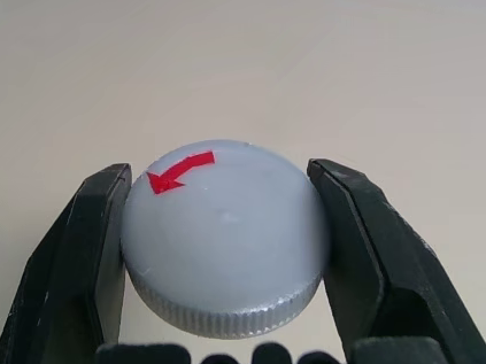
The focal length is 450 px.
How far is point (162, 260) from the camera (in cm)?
10.0
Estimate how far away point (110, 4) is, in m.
0.76
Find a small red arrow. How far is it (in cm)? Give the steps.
Location: (182, 170)
Edge pixels: (151, 185), (214, 158)
Size in pixels = sqrt((214 - 151)**2 + (185 - 158)**2) = 69 px
Actual size ~ 1.8 cm
Distance = focal length * actual size / size in pixels = 450 * 1.8 / 69 = 11.7 cm
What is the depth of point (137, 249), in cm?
10.3
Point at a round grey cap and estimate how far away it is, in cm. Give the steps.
Location: (225, 239)
Edge pixels: (122, 239), (328, 239)
Size in pixels = 328 - 122 = 206 px
Actual size ~ 4.8 cm
Distance = focal length * actual size / size in pixels = 450 * 4.8 / 206 = 10.5 cm
